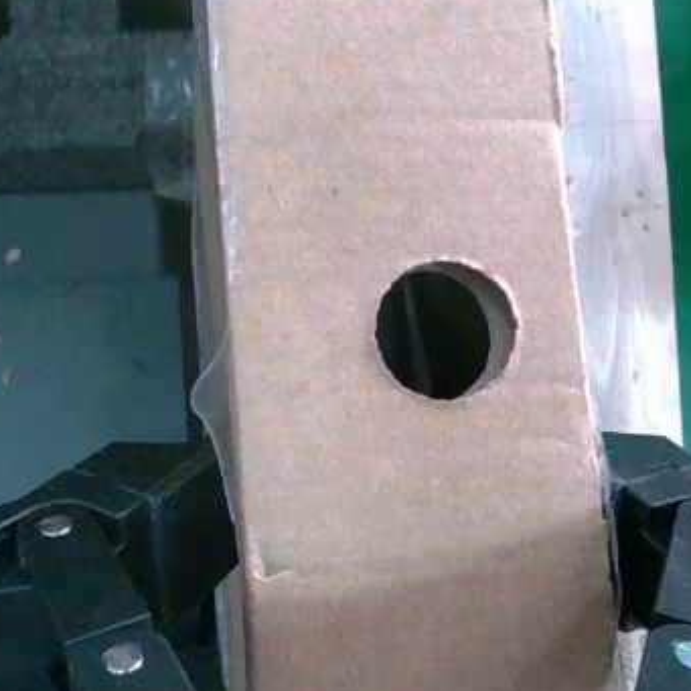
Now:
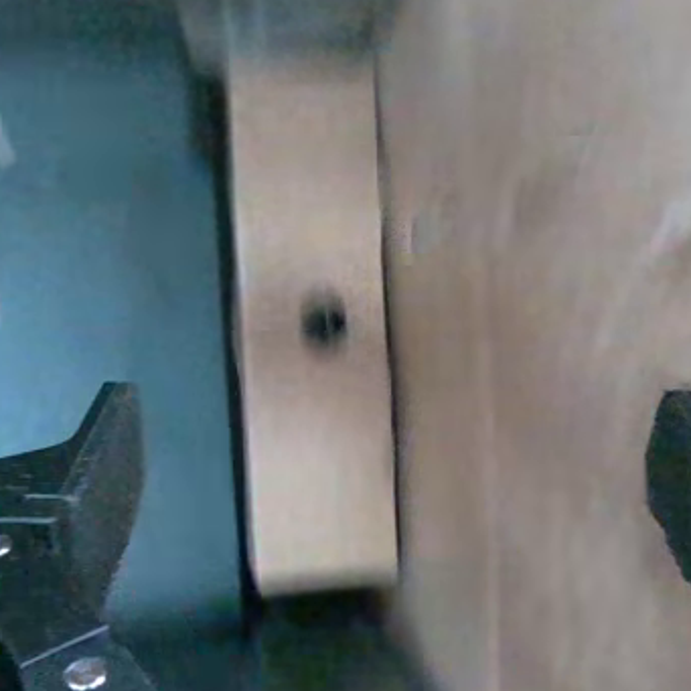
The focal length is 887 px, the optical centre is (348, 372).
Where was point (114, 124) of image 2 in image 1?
[104, 243]
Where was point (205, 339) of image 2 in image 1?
[171, 406]
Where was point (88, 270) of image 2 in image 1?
[81, 353]
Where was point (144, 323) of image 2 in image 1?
[124, 394]
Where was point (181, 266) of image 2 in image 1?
[153, 350]
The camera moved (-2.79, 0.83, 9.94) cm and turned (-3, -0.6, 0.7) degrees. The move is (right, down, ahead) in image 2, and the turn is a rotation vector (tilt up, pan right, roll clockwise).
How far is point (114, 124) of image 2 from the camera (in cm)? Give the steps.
In image 1: (104, 243)
Lens distortion: small
Corrected for the turn = (104, 243) rotated by (3, 0.6, -0.7) degrees = (110, 199)
Shift in y = 199 - 124 = 75 px
Pixels from centre = 199 - 372 = -173 px
Depth = (focal length · move down - pixels from centre · move ahead) / shift = (887 · 0.83 - (-173) · 9.94) / 75 = (736.21 - (-1719.62)) / 75 = 2455.83 / 75 = 32.7 cm
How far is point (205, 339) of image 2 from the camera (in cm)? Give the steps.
In image 1: (171, 406)
Lens distortion: small
Corrected for the turn = (171, 406) rotated by (3, 0.6, -0.7) degrees = (181, 362)
Shift in x = 181 - 205 = -24 px
Pixels from centre = 181 - 348 = -167 px
Depth = (focal length · move right - pixels from centre · move ahead) / shift = (887 · (-2.79) - (-167) · 9.94) / (-24) = (-2474.73 - (-1659.98)) / (-24) = -814.75 / (-24) = 33.9 cm
